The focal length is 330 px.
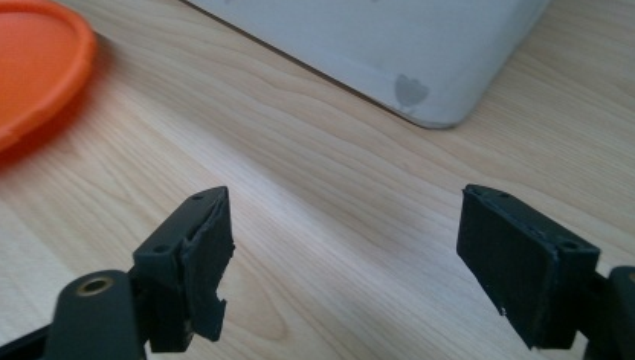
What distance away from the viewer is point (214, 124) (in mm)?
195

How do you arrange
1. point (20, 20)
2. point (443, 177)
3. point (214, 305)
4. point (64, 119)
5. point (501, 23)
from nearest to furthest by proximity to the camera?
point (214, 305), point (501, 23), point (443, 177), point (64, 119), point (20, 20)

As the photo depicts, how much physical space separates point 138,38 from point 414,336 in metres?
0.257

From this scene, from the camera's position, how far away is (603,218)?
16.2 cm

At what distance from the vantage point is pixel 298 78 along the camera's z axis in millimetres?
213

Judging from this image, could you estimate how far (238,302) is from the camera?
0.142 meters

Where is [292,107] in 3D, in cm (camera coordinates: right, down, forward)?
(-1.5, -4.4, 20.1)

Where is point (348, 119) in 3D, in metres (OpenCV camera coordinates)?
(0.018, -0.035, 0.195)

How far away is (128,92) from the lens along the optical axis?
0.209m

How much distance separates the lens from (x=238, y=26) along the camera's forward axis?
0.753 ft

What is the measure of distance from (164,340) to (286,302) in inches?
3.19

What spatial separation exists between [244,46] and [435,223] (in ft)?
0.563

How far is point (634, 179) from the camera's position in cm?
17.3

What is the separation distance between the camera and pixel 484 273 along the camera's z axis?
83mm

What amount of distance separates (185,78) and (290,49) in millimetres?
71

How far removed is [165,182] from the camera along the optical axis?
17.4 cm

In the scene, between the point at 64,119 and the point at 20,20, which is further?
the point at 20,20

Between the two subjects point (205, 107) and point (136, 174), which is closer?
point (136, 174)

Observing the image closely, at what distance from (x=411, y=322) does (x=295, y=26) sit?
6.60 inches

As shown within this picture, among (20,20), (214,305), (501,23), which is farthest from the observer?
(20,20)

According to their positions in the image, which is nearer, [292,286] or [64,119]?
[292,286]

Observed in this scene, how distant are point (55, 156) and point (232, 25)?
0.138 metres

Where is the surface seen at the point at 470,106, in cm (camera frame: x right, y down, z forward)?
(8.4, -4.1, 18.2)
